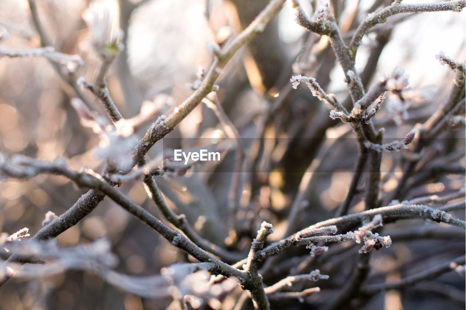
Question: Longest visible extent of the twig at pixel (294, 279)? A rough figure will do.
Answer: 4 centimetres.

